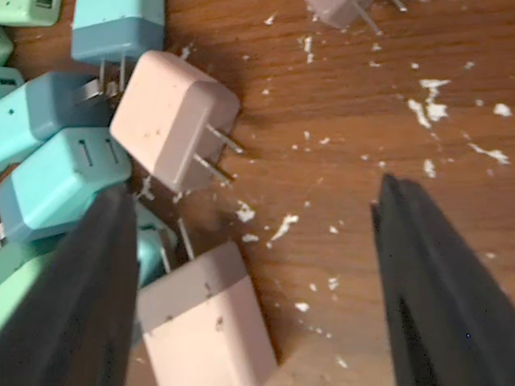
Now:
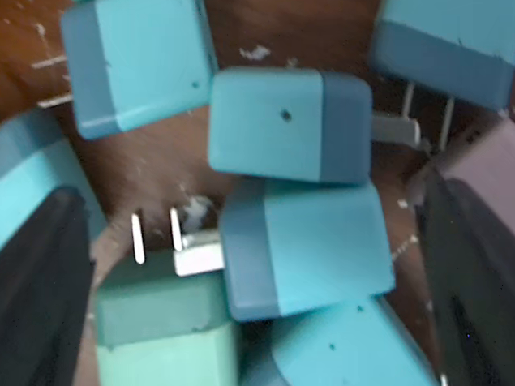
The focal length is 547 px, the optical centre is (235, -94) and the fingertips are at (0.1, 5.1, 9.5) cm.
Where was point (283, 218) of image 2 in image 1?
[21, 173]
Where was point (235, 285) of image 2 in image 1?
[5, 225]
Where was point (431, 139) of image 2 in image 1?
[116, 87]
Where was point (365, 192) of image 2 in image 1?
[58, 136]
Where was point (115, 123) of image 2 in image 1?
out of view
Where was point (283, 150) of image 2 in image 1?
[14, 133]
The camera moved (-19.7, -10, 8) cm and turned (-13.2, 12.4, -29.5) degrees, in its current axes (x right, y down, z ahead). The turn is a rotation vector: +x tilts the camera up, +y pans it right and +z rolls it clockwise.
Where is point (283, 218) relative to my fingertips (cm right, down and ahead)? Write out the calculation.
Same point in image 1: (21, 173)
Lens distortion: small
Without the rotation = (21, 173) rotated by (13.2, -12.4, 29.5) degrees = (-193, -116)
Parallax in x = -193 - 283 = -476 px
Pixels from centre = -193 - 235 = -428 px
Depth = (focal length * move right - pixels from centre * move ahead) / parallax = (547 * (-19.7) - (-428) * 8) / (-476) = (-10775.9 - (-3424)) / (-476) = -7351.9 / (-476) = 15.4 cm
Right of the camera: about 1.4 cm
Down from the camera: about 8.2 cm
From the fingertips = (right, down, depth) - fingertips = (1.4, 8.2, 15.4) - (0.1, 5.1, 9.5) = (1.3, 3.1, 5.9) cm
Is that point where the fingertips would close? no
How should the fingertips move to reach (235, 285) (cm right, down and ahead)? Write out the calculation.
Same point in image 1: (5, 225)
Lens distortion: small
Without the rotation = (5, 225) rotated by (13.2, -12.4, 29.5) degrees = (-232, -77)
Parallax in x = -232 - 235 = -467 px
Pixels from centre = -232 - 235 = -467 px
Depth = (focal length * move right - pixels from centre * move ahead) / parallax = (547 * (-19.7) - (-467) * 8) / (-467) = (-10775.9 - (-3736)) / (-467) = -7039.9 / (-467) = 15.1 cm
Right of the camera: about 0.0 cm
Down from the camera: about 9.8 cm
From the fingertips = (right, down, depth) - fingertips = (0.0, 9.8, 15.1) - (0.1, 5.1, 9.5) = (-0.1, 4.7, 5.6) cm
Is that point where the fingertips would close? no
